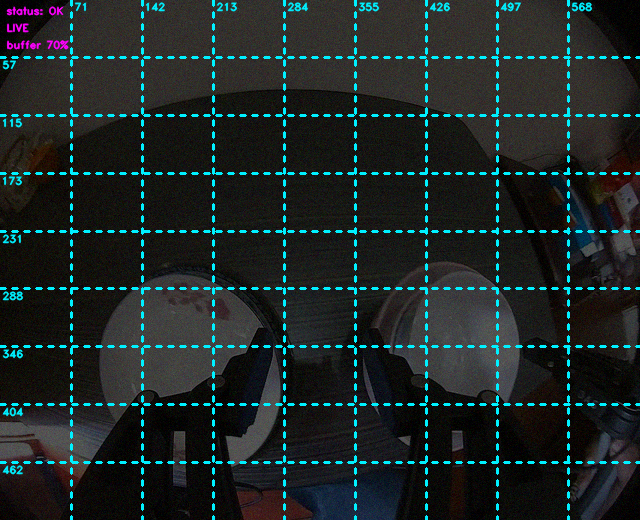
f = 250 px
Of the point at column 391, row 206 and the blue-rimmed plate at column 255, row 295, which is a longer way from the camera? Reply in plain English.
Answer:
Between the point at column 391, row 206 and the blue-rimmed plate at column 255, row 295, the one lying at greater depth is the point at column 391, row 206.
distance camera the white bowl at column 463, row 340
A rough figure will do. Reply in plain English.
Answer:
In this image, the depth of the white bowl at column 463, row 340 is roughly 18 centimeters.
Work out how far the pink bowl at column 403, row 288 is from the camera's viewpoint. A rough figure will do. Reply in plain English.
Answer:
From where the picture was taken, the pink bowl at column 403, row 288 is about 15 centimeters away.
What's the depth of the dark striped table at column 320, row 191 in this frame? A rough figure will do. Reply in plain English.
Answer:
From the look of it, the dark striped table at column 320, row 191 is 29 centimeters from the camera.
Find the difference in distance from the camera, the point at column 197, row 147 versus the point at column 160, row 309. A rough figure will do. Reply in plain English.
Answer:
In this image, the point at column 197, row 147 is behind the point at column 160, row 309 by roughly 10 centimeters.
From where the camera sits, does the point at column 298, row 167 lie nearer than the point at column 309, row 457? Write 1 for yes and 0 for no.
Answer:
0
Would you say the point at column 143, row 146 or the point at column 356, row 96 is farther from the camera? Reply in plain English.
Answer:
Comparing the point at column 356, row 96 and the point at column 143, row 146, the more distant object is the point at column 356, row 96.
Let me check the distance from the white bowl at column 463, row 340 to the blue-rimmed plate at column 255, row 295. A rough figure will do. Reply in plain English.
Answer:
A string stretched from the white bowl at column 463, row 340 to the blue-rimmed plate at column 255, row 295 would measure 18 centimeters.
